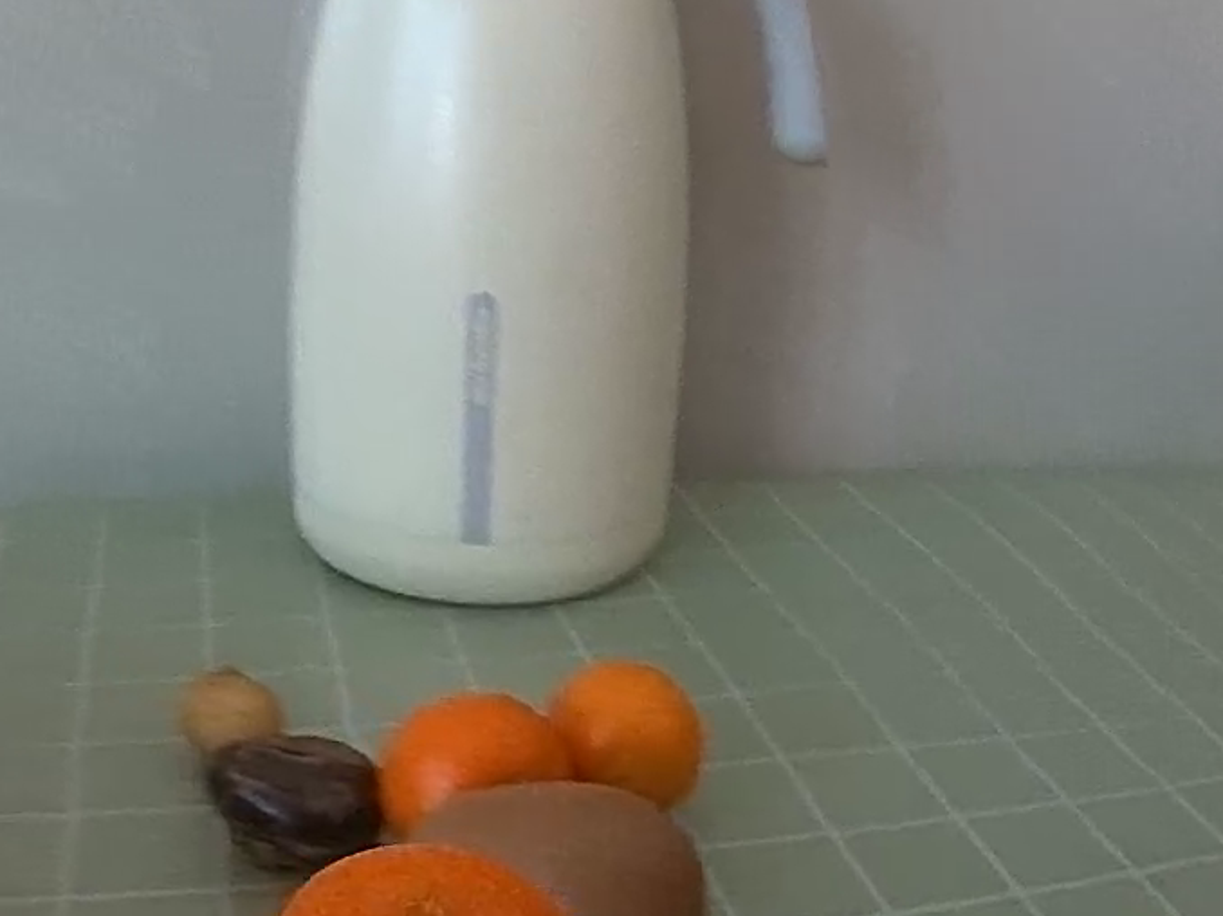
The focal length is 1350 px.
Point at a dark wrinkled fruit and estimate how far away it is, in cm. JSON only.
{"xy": [300, 799], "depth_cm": 28.8}
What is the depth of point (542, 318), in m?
0.38
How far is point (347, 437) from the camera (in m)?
0.41
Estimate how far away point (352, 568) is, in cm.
43.2
